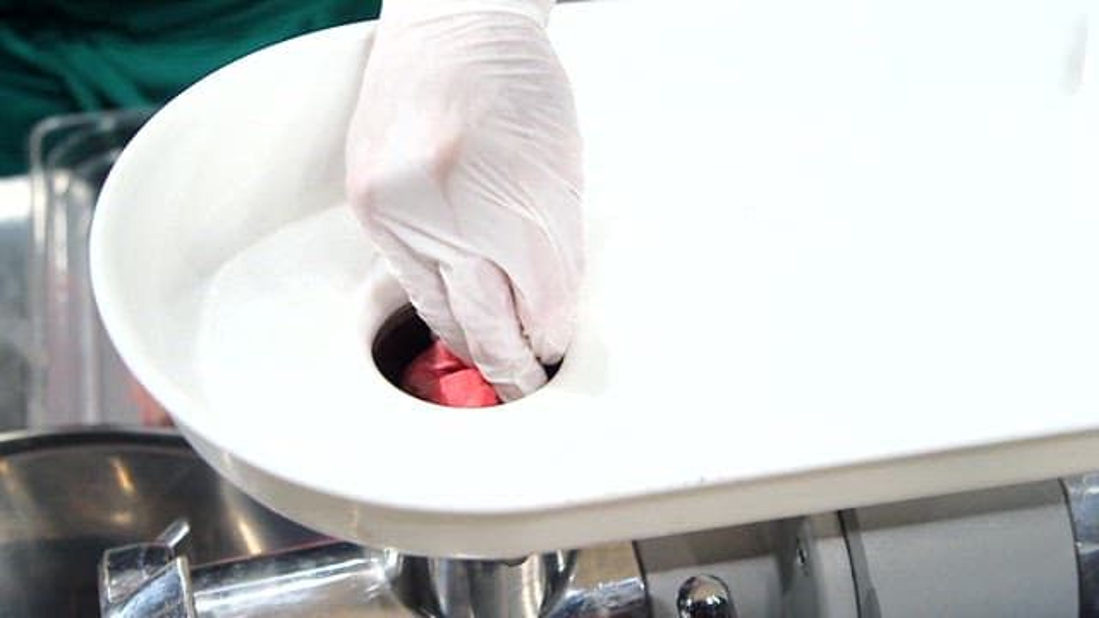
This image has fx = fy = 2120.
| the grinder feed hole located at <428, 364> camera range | 0.82 m |
